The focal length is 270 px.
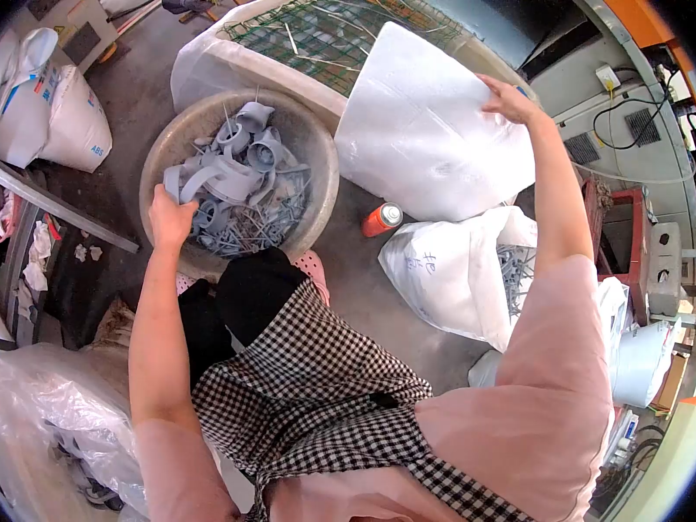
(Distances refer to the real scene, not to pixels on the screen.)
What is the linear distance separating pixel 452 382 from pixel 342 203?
0.80 m

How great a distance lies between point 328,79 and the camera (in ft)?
2.12

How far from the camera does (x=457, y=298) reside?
50.7 cm

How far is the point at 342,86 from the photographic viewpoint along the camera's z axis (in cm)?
63.6

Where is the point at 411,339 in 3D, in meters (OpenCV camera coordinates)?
(0.223, 0.275, 0.897)

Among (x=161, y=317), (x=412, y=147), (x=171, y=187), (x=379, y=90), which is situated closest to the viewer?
(x=161, y=317)

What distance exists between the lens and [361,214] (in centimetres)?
85.6

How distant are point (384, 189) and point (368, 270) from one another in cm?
26.4

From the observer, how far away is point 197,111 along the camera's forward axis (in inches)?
23.80

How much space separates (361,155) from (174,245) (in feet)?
1.77

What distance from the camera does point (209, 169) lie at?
368mm

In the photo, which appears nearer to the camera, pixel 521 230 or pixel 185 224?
pixel 185 224

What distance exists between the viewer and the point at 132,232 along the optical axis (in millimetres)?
727

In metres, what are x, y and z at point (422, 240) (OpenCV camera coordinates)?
(0.184, -0.050, 0.640)

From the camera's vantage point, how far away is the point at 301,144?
0.76 metres

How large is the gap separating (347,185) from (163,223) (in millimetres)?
625

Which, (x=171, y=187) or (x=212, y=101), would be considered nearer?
(x=171, y=187)

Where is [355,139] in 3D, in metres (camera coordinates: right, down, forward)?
(0.022, -0.313, 0.639)

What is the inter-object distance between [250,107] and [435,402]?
0.81 metres

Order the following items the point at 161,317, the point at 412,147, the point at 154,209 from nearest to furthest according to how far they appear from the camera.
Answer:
the point at 161,317 → the point at 154,209 → the point at 412,147

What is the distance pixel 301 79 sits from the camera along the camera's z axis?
22.38 inches

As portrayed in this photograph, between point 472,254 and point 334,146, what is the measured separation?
0.46 meters
